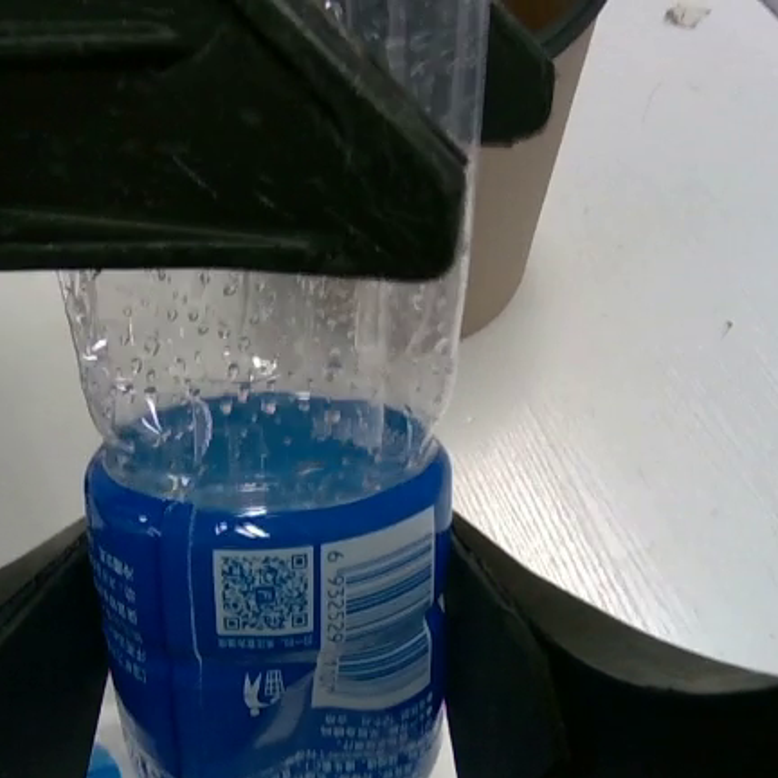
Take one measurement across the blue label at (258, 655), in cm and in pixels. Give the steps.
Actual size ≈ 5.5 cm
Opposite edges: (111, 656), (442, 654)
Size in the image = √((442 − 111)² + (656 − 654)²) = 331 px
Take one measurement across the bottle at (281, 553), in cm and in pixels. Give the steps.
Actual size ≈ 5.6 cm
Opposite edges: (95, 572), (448, 536)
Size in the image = √((448 − 95)² + (572 − 536)²) = 355 px
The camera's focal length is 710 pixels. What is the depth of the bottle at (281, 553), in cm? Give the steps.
Depth = focal length × actual size ÷ size in the image = 710 × 5.6 ÷ 355 = 11.2 cm
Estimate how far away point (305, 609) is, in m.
0.104
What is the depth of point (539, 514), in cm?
44.3
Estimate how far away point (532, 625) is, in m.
0.084
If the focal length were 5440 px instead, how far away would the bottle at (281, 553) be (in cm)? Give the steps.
Depth = focal length × actual size ÷ size in the image = 5440 × 5.6 ÷ 355 = 85.8 cm
